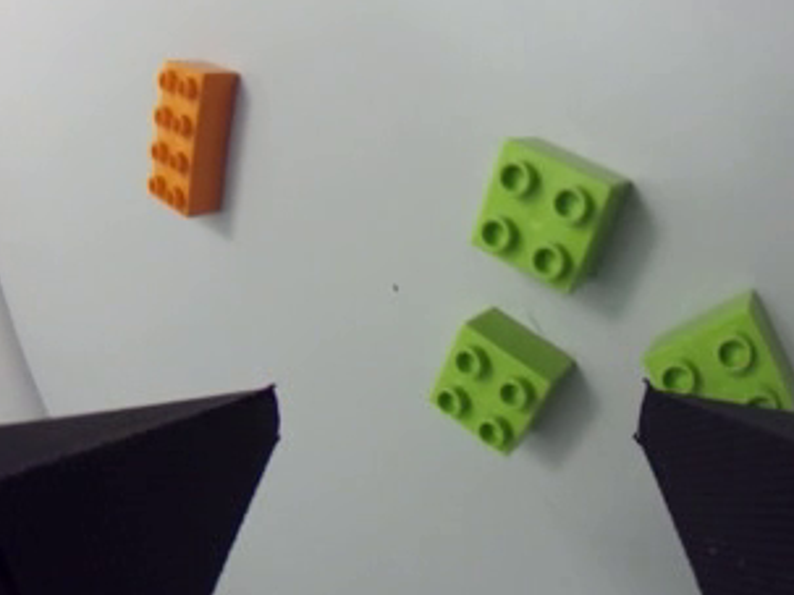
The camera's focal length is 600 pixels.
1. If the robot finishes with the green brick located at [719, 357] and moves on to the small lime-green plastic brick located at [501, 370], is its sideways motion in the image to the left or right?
left
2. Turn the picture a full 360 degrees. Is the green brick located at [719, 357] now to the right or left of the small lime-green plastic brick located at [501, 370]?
right
